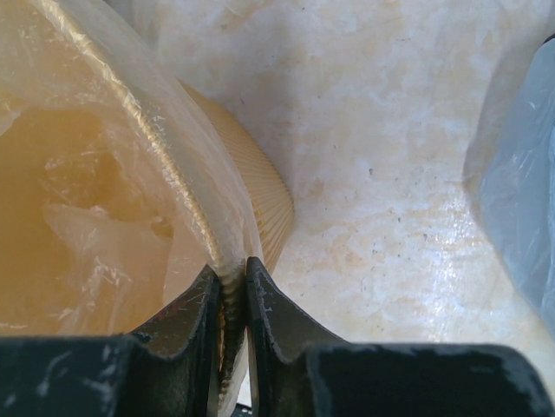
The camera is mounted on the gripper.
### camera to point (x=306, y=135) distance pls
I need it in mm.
404 millimeters.

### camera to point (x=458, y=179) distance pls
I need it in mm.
376 millimeters.

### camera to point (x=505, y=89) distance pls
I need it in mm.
358 millimeters.

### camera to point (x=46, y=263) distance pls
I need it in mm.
262 millimeters.

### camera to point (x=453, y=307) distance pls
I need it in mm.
391 millimeters.

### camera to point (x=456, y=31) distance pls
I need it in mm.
361 millimeters.

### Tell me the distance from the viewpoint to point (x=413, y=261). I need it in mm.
394 millimeters.

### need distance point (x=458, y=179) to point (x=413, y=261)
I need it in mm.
91 millimeters.

